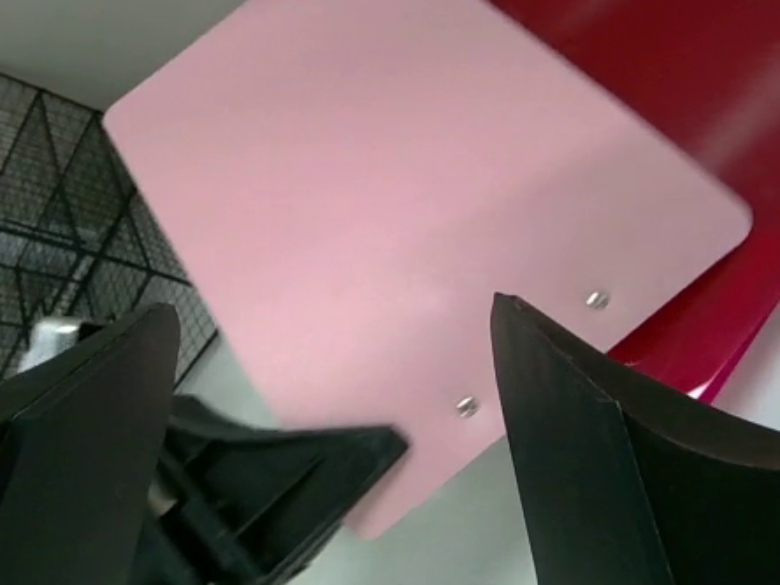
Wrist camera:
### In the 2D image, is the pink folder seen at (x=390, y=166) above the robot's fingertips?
yes

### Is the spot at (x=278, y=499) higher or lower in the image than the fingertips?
lower

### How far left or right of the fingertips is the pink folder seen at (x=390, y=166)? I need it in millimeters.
23 millimeters to the right

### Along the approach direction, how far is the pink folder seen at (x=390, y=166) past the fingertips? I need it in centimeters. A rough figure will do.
17 centimeters

